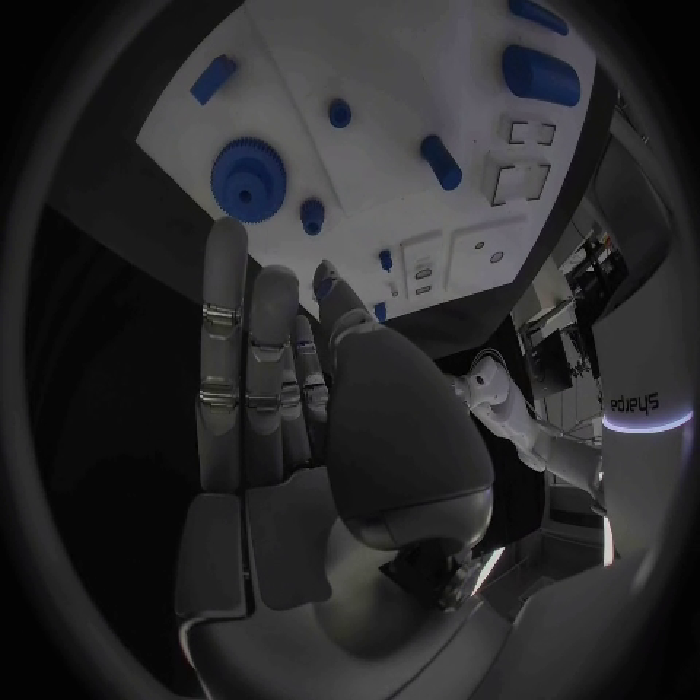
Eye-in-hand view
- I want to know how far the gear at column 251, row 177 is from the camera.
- Its depth is about 11.2 cm.
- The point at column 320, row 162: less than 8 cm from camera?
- nope
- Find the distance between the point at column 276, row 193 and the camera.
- About 13.5 cm.
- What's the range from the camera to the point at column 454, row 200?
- Around 16.5 cm.
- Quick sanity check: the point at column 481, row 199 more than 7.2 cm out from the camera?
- yep
